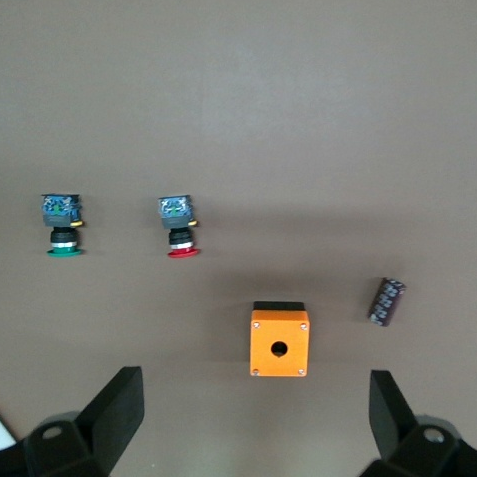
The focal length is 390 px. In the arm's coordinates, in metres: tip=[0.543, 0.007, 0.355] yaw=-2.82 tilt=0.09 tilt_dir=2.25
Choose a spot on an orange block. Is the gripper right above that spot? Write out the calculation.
Orange block: at (279, 342)
Spot straight below the gripper: (266, 230)
Gap right in the image ≈ 0.014 m
Gap up in the image ≈ -0.142 m
Image right, in the arm's axes = (cos(yaw), sin(yaw)) = (cos(-2.82), sin(-2.82)) = (-0.949, -0.316)
Image up, in the arm's axes = (-sin(yaw), cos(yaw)) = (0.316, -0.949)
Move = gap right × image right + gap up × image up = 0.014 × (-0.949, -0.316) + (-0.142) × (0.316, -0.949) = (-0.058, 0.130) m
Target = tip + move = (0.543, 0.007) + (-0.058, 0.130) = (0.485, 0.137) m
Length of the move = √((-0.058)² + 0.130²) = 0.142 m
Lined up (within 0.02 m)? 0.142 ≥ 0.02, so no
